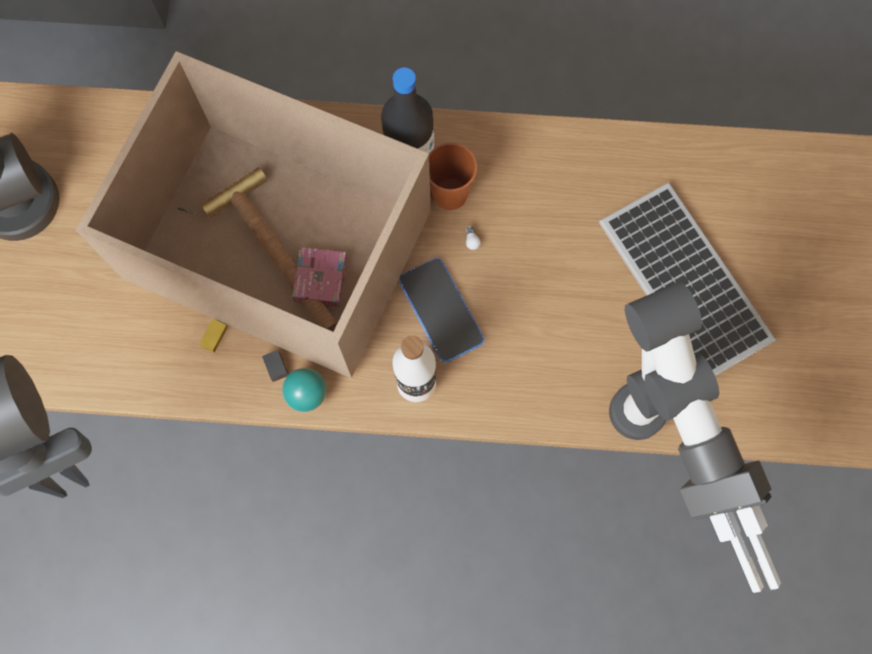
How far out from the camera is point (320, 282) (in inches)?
64.96

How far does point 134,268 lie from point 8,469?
18.13 inches

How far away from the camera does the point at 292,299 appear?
65.80 inches

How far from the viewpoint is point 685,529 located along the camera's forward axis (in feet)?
7.62

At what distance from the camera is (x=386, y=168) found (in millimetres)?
1587

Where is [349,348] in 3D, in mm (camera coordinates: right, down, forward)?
(-124, 31, 1525)

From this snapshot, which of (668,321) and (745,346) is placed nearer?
(668,321)

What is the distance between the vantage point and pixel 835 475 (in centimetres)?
234.9

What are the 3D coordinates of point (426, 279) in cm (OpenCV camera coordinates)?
(-1.5, -7.4, 167.2)

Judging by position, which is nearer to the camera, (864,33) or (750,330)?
(750,330)

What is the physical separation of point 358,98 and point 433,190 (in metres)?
1.03

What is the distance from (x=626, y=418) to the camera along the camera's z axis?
5.202 feet

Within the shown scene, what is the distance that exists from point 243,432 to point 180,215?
31.22 inches

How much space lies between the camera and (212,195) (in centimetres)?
171.8

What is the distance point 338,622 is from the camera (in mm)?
2277

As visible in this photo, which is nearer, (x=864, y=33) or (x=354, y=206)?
(x=354, y=206)

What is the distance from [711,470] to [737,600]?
42.85 inches
